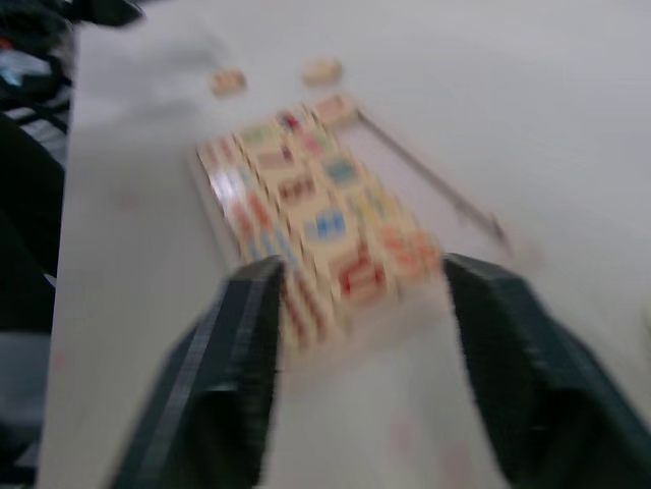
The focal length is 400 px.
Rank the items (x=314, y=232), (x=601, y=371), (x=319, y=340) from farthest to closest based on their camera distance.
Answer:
(x=314, y=232) > (x=319, y=340) > (x=601, y=371)

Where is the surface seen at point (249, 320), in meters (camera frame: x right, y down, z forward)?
(-0.013, 0.013, 0.067)

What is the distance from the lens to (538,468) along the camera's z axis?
2.55 inches

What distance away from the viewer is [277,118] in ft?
0.93

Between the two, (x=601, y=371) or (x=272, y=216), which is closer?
(x=601, y=371)

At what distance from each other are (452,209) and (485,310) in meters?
0.13

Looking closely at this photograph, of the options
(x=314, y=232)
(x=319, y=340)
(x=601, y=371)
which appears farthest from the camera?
(x=314, y=232)

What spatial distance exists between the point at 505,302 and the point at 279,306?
46 millimetres

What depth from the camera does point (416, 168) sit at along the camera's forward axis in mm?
226

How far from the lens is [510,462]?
0.07 m

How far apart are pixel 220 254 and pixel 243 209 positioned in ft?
0.10

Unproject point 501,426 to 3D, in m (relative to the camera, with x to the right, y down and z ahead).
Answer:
(0.031, 0.033, 0.071)

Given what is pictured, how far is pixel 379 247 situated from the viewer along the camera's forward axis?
0.608 ft

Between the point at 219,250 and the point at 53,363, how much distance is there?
0.09 m

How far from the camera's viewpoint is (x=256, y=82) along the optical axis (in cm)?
34.1

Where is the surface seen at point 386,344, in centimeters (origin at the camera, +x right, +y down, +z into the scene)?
(2.4, 4.0, 15.5)

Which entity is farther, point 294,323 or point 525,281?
point 294,323

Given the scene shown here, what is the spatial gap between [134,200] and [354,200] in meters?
0.14

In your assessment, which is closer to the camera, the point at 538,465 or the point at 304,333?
the point at 538,465

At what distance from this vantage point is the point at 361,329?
161mm

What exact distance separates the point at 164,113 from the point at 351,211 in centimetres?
21.3

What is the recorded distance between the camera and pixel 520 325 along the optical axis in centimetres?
6.5

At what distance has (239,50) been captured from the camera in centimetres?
40.0
